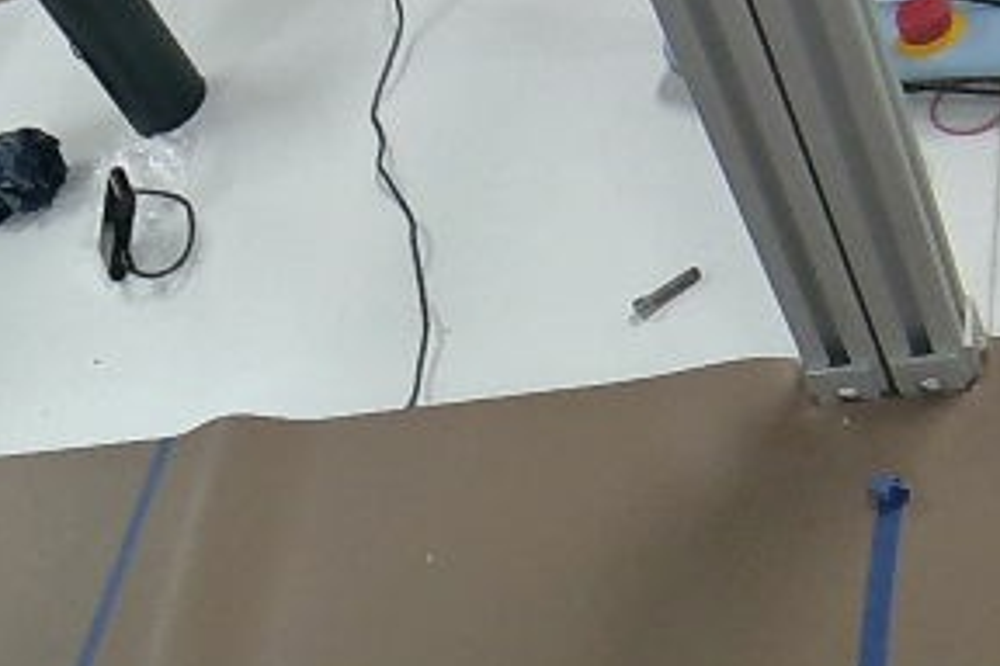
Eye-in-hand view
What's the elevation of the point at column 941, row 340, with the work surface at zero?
3.2 centimeters
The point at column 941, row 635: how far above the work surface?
0.0 centimeters
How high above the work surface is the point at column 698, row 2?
21.7 centimeters
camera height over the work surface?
54.6 centimeters
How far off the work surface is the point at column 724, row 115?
16.9 centimeters
